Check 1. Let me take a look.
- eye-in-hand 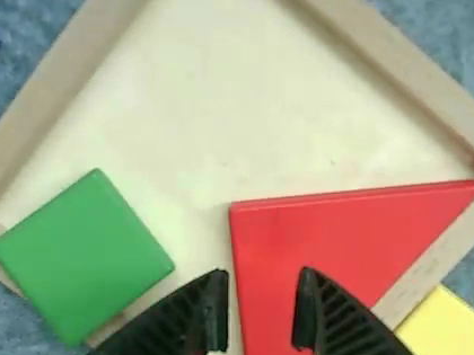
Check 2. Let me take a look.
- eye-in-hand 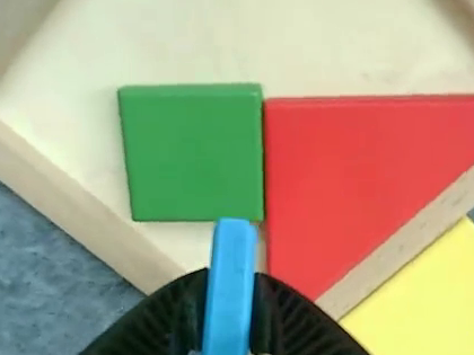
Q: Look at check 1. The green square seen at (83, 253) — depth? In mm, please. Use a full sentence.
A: In camera coordinates, the green square seen at (83, 253) has a depth of 139 millimetres.
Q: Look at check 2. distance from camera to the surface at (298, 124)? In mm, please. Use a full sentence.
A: The estimated depth of the surface at (298, 124) from the camera is 125 millimetres.
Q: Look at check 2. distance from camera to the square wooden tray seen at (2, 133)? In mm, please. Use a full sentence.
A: The range from the camera to the square wooden tray seen at (2, 133) is 137 millimetres.
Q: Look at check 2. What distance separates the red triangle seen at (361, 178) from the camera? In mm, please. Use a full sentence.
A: In camera coordinates, the red triangle seen at (361, 178) has a depth of 129 millimetres.
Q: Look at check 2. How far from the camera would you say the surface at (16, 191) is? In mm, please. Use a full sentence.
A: The surface at (16, 191) appears at a camera distance of 139 millimetres.
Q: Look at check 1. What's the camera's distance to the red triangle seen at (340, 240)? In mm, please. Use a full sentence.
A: The distance from the camera to the red triangle seen at (340, 240) is 137 millimetres.
